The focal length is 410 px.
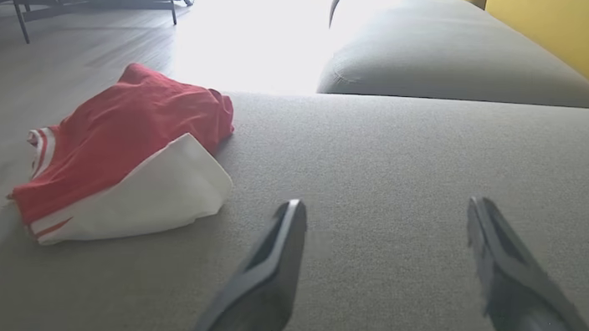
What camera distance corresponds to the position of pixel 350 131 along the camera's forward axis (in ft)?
1.445

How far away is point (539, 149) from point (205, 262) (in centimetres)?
33.9

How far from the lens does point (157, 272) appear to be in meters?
0.285

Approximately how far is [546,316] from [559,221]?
0.933ft

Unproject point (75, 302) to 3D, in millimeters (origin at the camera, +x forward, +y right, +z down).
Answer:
(274, -129, 83)

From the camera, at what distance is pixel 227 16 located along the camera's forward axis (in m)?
2.858

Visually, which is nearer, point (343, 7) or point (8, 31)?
point (343, 7)

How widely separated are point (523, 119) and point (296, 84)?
134.7cm

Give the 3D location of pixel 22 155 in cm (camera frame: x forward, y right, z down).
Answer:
(125.8, -71.8, -2.7)

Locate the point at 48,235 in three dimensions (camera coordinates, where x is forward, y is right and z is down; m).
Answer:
(0.308, -0.161, 0.047)

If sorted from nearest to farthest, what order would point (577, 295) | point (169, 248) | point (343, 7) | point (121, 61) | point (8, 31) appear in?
point (577, 295), point (169, 248), point (343, 7), point (121, 61), point (8, 31)

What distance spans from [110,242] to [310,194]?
0.475 ft

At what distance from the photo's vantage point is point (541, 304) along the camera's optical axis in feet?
0.213

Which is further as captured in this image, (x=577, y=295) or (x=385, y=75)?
(x=385, y=75)

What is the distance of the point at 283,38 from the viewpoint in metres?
2.399

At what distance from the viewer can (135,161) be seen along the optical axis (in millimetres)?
340

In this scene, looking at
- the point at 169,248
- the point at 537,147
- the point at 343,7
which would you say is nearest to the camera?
the point at 169,248

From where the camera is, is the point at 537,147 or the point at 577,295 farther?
the point at 537,147

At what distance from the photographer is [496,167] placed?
0.360m

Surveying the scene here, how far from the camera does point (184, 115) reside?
38.8 cm

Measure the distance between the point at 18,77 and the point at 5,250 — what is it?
171.2cm

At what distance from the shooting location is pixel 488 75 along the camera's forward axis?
28.67 inches

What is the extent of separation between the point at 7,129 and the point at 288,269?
155.8cm
